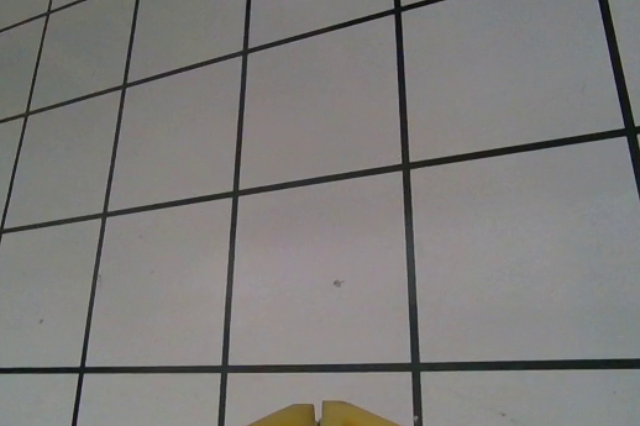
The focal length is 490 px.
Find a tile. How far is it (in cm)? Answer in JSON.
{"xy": [321, 277], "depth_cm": 25.0}
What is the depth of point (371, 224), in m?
0.248
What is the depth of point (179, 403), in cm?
26.0
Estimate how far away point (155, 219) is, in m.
0.304
